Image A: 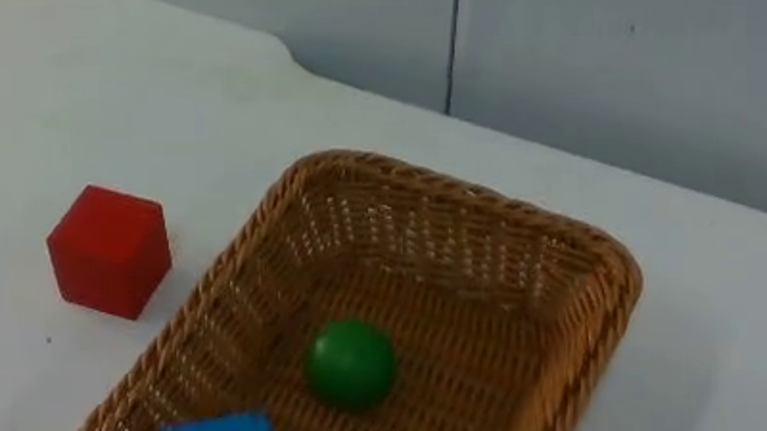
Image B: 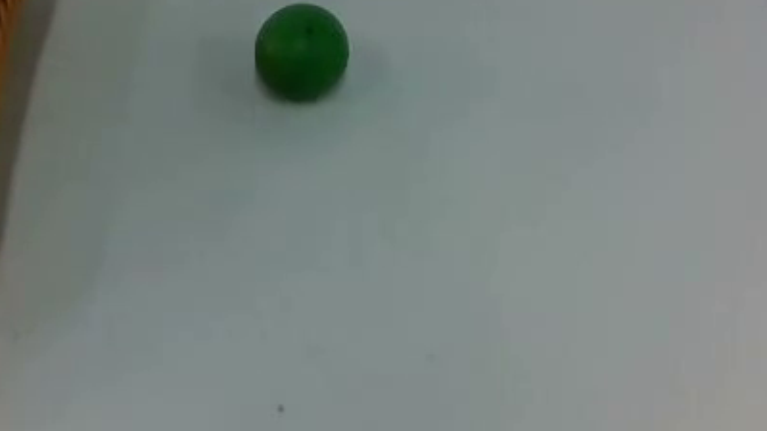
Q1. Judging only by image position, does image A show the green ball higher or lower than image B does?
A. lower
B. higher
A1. A

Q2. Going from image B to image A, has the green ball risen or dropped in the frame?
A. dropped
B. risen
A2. A

